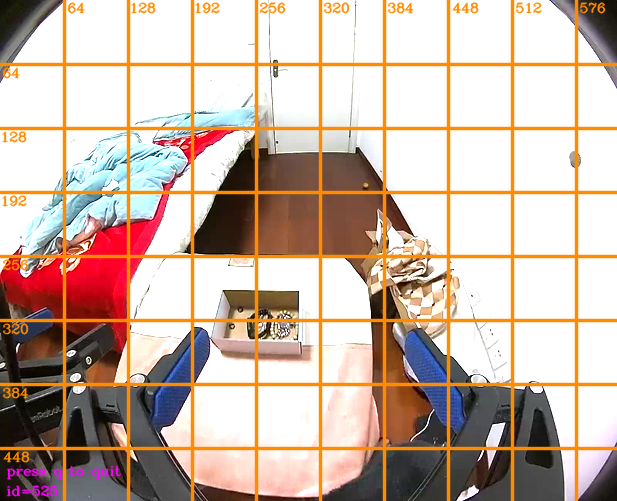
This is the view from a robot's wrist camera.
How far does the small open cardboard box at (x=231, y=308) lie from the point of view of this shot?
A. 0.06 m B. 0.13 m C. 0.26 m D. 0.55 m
D.
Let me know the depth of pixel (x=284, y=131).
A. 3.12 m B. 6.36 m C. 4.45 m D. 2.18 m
D.
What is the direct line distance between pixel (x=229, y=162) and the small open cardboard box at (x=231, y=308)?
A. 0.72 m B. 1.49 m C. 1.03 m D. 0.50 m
C.
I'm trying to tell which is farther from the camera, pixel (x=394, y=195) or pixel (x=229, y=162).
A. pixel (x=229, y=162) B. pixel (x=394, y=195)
B.
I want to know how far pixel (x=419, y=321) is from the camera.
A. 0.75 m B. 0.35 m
A.
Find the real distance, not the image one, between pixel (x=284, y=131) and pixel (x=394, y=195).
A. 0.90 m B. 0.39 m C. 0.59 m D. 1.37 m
D.
